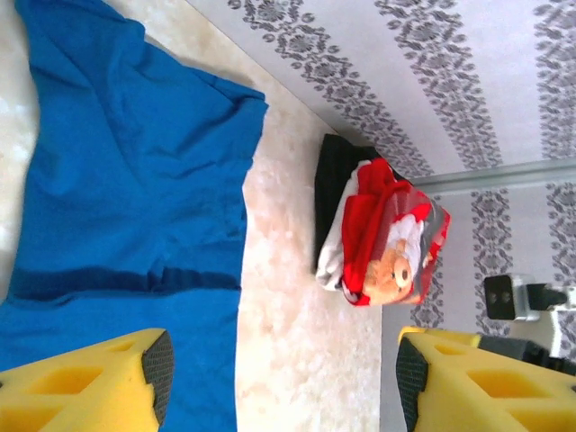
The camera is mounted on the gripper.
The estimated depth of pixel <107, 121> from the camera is 28cm.
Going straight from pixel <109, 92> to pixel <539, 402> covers 31cm.
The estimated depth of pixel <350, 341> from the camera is 63cm.
